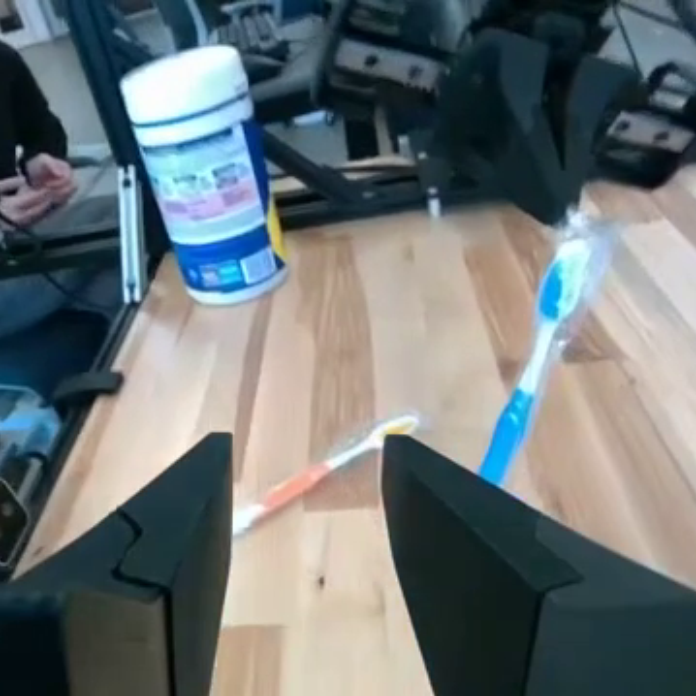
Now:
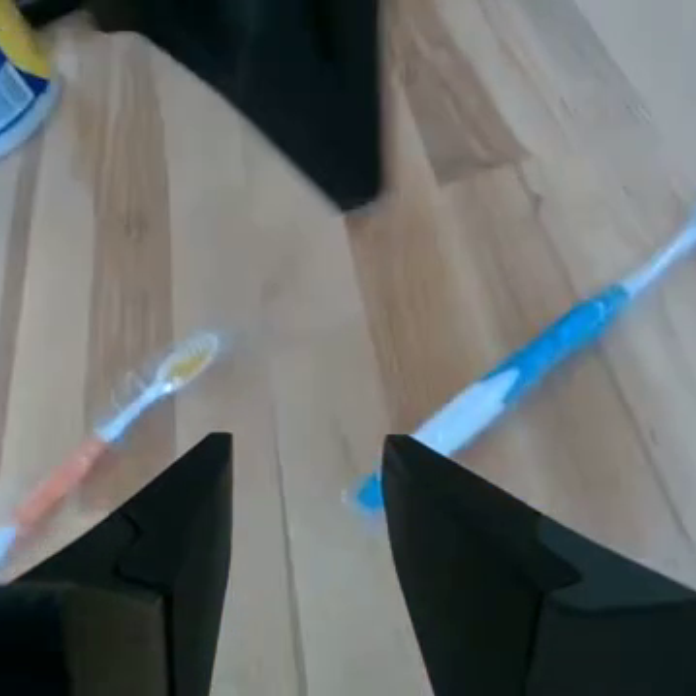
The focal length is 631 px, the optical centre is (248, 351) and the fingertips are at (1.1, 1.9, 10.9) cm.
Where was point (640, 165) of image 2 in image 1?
out of view
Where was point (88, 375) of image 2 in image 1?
[312, 430]
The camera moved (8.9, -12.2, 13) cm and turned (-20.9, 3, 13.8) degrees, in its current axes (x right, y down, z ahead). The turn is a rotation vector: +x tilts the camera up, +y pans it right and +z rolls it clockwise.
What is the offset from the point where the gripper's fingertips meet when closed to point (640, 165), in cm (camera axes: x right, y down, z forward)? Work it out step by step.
In image 1: out of view, so can't triangulate
Depth ≈ 24.8 cm
Right of the camera ≈ 15.6 cm
Down from the camera ≈ -7.4 cm
From the fingertips = (right, down, depth) − fingertips = (15.6, -7.4, 24.8) − (1.1, 1.9, 10.9) = (14.5, -9.3, 13.9) cm
Between the fingers? no
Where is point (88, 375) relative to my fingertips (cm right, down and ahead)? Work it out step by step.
In image 1: (312, 430)
Lens distortion: small
With the camera's turn undone = (312, 430) rotated by (20.9, -3, -13.8) degrees = (269, 185)
Disparity in y = 185 − 375 = -190 px
Pixels from centre = 185 − 351 = -166 px
Depth = (focal length × move down − pixels from centre × move ahead) / disparity = (631 × (-12.2) − (-166) × 13) / (-190) = (-7698.2 − (-2158)) / (-190) = -5540.2 / (-190) = 29.2 cm
Right of the camera = (x − centre x) × depth / focal length = (88 − 248) × 29.2 / 631 = -7.4 cm
Down from the camera = (y − centre y) × depth / focal length = (375 − 351) × 29.2 / 631 = 1.1 cm
From the fingertips = (right, down, depth) − fingertips = (-7.4, 1.1, 29.2) − (1.1, 1.9, 10.9) = (-8.5, -0.8, 18.3) cm
Between the fingers? no
